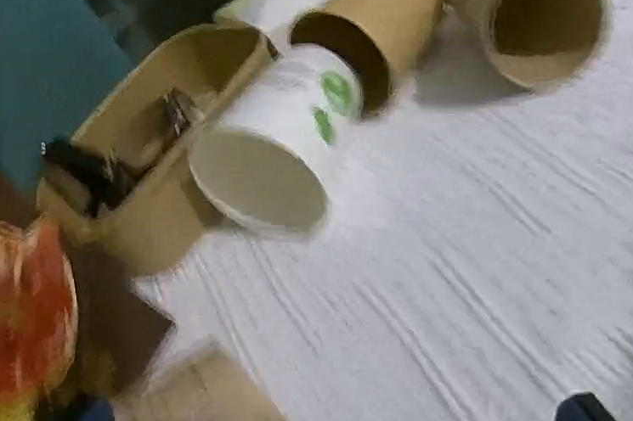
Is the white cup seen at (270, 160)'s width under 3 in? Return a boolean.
true

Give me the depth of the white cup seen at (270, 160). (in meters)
0.235 m from the camera.

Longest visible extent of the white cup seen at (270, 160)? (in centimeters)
Looks like 10.0 cm.

